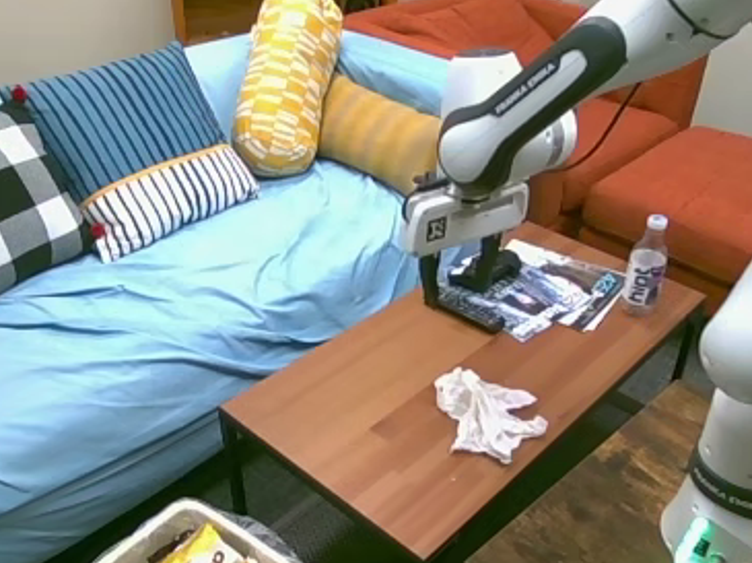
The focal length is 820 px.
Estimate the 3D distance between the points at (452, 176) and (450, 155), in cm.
2.4
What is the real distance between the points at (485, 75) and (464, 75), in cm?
2.5
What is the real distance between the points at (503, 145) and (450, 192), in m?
0.196
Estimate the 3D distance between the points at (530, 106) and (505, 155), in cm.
6.2
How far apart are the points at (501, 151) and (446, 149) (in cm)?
7.0
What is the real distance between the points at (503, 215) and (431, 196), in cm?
12.8
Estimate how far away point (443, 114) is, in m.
1.021
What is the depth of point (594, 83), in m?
0.792
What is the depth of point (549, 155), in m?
0.948
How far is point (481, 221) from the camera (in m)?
1.113
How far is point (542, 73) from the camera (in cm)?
81.5
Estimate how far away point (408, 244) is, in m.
1.068
